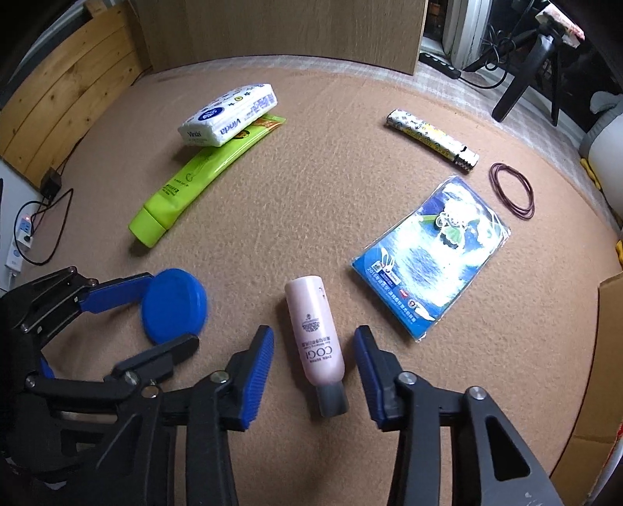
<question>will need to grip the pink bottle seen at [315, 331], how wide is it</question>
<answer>about 0.021 meters</answer>
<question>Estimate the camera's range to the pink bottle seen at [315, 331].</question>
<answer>about 0.112 meters</answer>
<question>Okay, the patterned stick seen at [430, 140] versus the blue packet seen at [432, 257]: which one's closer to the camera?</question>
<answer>the blue packet</answer>
